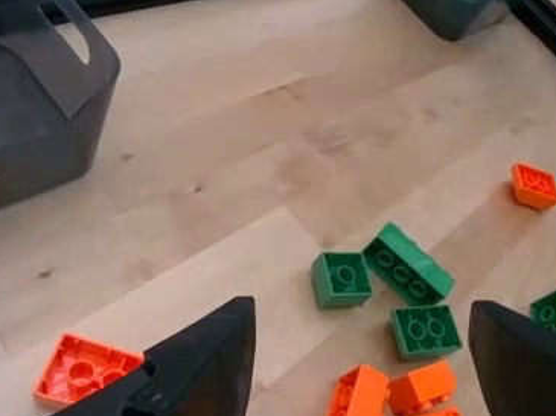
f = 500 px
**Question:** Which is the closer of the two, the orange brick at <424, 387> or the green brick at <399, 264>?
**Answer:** The orange brick

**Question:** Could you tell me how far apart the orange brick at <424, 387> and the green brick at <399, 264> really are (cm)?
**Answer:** 9.4 centimeters

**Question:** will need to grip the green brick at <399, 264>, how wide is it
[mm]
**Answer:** 37 millimeters

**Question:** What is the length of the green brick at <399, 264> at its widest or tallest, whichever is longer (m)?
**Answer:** 0.063 meters

